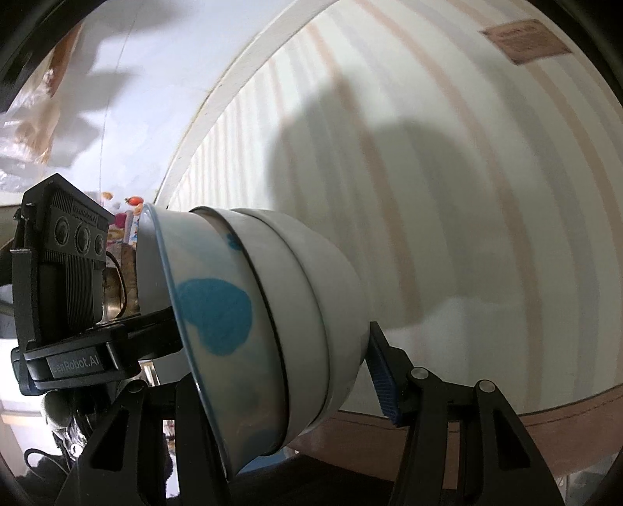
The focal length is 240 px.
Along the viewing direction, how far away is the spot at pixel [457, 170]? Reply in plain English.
The spot at pixel [457, 170] lies at roughly 11.8 cm from the camera.

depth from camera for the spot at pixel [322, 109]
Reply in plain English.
The spot at pixel [322, 109] has a depth from the camera of 19.2 cm.

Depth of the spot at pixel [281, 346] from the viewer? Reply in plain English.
The spot at pixel [281, 346] sits 6.5 cm from the camera.

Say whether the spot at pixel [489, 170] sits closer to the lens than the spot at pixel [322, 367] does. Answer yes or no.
no

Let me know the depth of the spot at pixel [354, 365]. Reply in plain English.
In camera coordinates, the spot at pixel [354, 365] has a depth of 8.9 cm.

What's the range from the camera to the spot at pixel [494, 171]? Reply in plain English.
The range from the camera to the spot at pixel [494, 171] is 10.1 cm.

